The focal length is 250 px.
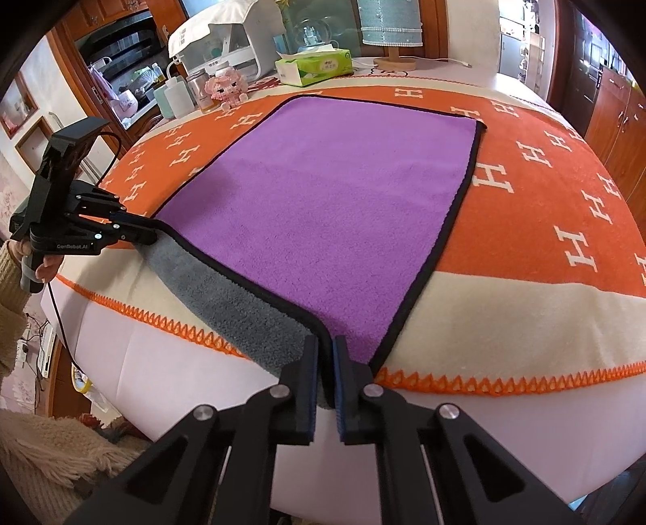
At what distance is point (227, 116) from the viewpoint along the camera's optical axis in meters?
0.381

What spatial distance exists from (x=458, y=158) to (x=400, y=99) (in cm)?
17.8

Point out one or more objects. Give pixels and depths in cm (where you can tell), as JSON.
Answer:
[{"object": "pink toy", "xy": [224, 89], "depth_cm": 36.8}, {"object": "green tissue box", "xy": [315, 67], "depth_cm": 35.0}, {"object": "lamp", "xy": [393, 36]}, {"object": "round white table", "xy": [201, 383], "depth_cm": 14.9}]

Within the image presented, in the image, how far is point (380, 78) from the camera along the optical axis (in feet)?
1.170

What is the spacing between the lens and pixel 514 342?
12.0 cm

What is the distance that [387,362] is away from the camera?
5.30 inches

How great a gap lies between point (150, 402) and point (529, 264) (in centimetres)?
32.1

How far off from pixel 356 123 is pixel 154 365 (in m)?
0.330

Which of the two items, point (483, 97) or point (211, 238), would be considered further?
point (483, 97)

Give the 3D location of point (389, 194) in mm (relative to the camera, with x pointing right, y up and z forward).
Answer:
(54, 69, 191)

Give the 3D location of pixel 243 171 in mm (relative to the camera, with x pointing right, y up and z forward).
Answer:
(-89, 119, 248)

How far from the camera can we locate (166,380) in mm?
154

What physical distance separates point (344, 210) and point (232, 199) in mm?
116

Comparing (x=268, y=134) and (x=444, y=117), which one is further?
(x=268, y=134)

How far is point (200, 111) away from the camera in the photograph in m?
0.466

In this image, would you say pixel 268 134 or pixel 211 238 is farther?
pixel 268 134

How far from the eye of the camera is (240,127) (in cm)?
33.1

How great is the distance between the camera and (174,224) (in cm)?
23.1
